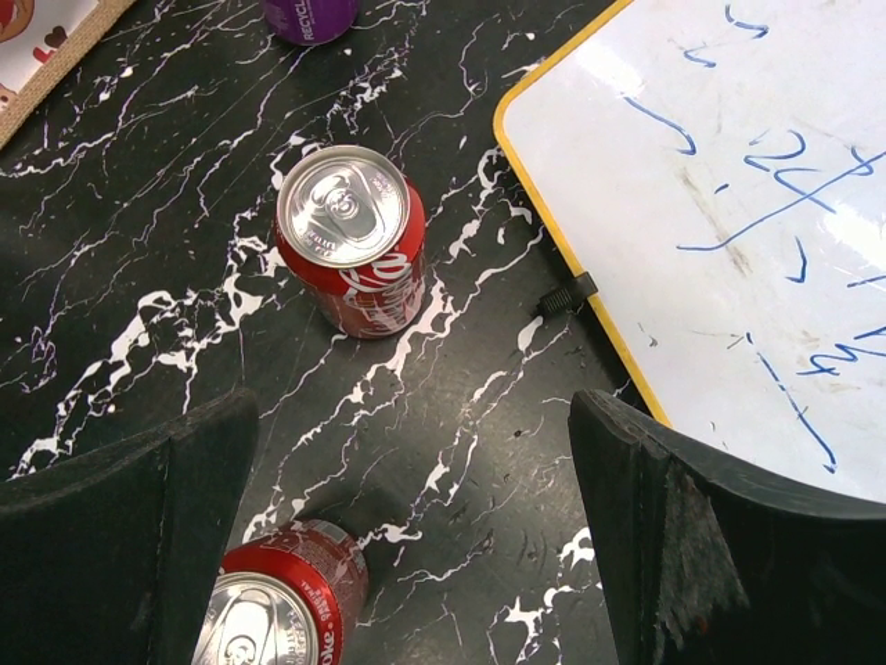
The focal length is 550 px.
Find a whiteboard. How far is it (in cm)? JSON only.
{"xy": [697, 146], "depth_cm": 27.6}
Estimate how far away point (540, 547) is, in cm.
30.5
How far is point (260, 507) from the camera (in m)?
0.304
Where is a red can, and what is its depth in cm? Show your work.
Pixel: (349, 227)
Edges: (277, 241), (424, 241)
Apparent span = 424 - 277 = 147 px
Physical span ~ 6.1 cm
Distance = focal length * physical span / apparent span = 550 * 6.1 / 147 = 22.8 cm
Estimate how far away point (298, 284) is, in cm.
33.2
